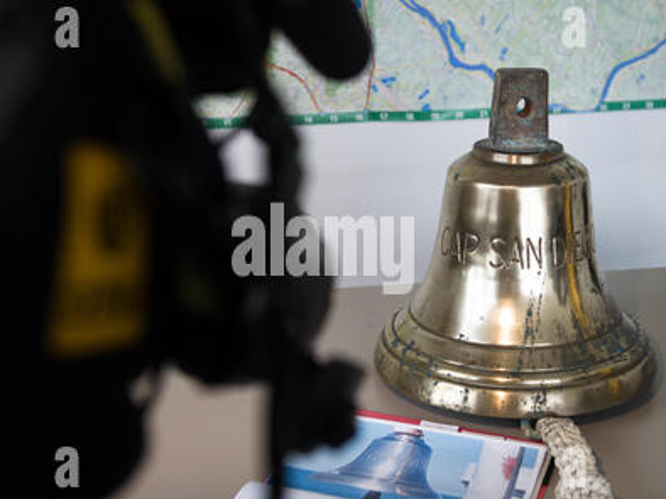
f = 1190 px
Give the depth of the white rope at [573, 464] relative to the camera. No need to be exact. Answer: 1.2 m
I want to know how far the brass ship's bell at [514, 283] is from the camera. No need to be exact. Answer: 1.3 m
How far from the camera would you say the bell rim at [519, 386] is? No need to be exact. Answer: 1.3 m
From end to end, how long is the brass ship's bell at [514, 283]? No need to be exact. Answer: 0.4 m
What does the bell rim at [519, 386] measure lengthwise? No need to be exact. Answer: 0.3 m
